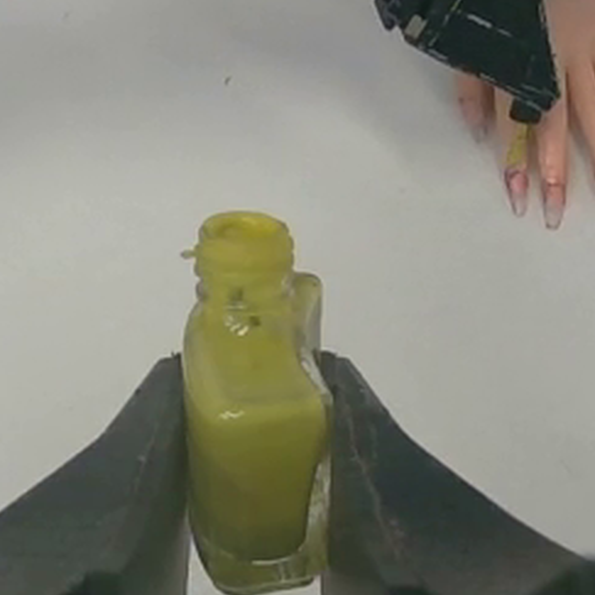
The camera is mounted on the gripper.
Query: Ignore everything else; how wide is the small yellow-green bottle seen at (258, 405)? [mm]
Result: 17 millimetres
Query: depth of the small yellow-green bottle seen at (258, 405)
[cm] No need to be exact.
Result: 11 centimetres
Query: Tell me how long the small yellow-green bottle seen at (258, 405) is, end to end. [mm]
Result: 48 millimetres
